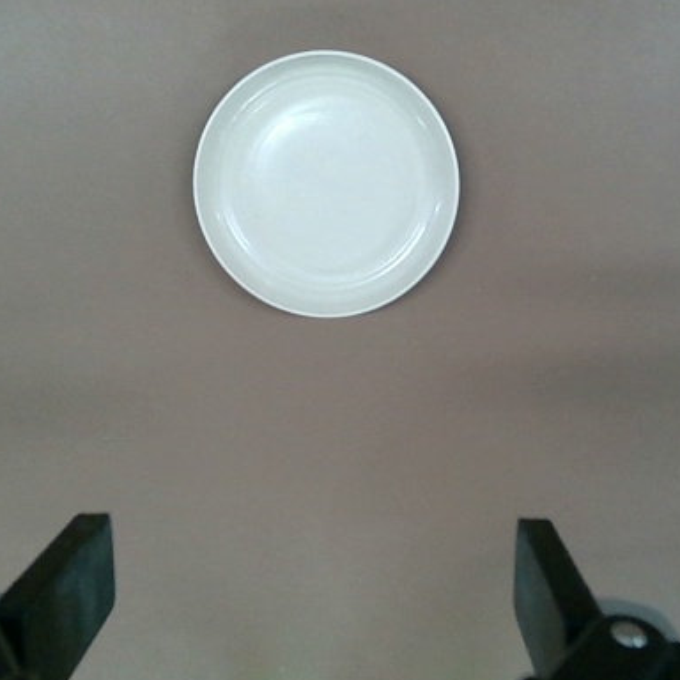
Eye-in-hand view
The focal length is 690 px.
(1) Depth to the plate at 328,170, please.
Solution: ~52.8 cm
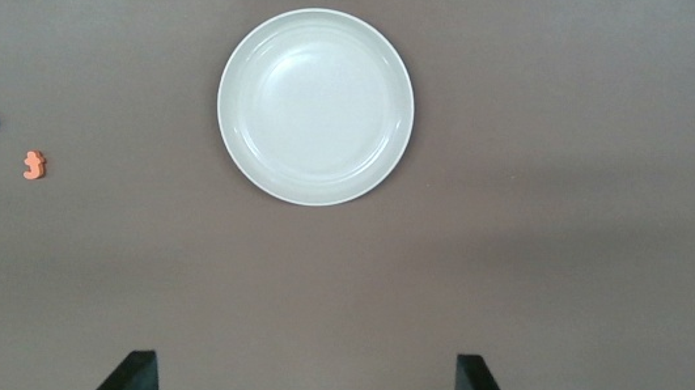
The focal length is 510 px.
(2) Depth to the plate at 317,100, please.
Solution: ~52.8 cm
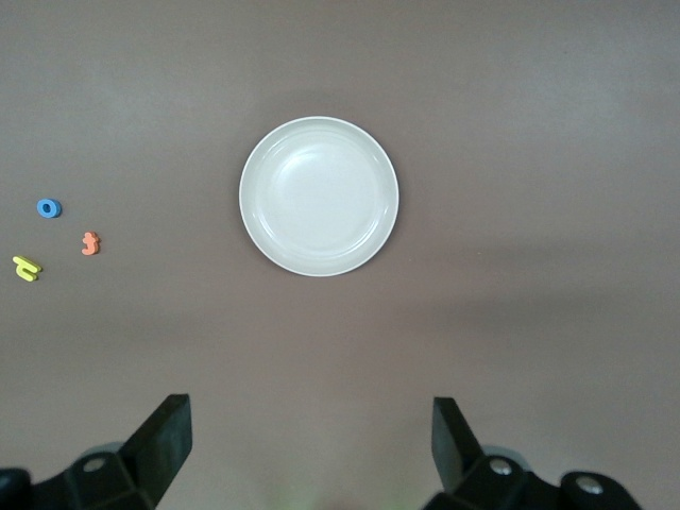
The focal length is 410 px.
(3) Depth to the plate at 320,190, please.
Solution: ~52.8 cm
